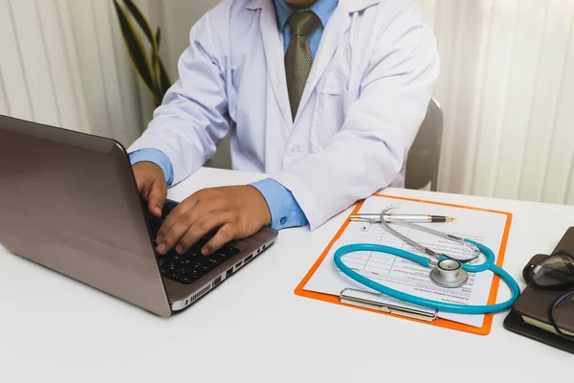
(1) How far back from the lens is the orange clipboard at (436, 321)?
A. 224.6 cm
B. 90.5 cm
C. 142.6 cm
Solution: B.
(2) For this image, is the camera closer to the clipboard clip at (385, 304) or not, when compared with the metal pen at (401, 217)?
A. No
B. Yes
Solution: B.
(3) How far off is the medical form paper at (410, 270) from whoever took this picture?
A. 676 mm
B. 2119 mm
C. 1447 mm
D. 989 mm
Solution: D.
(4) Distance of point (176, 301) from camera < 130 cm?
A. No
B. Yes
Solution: B.
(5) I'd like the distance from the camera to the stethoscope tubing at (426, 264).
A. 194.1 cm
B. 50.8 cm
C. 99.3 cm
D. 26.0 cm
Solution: C.
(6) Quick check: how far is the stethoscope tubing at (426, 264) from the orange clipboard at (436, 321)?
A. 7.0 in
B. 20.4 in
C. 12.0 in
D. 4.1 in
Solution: D.
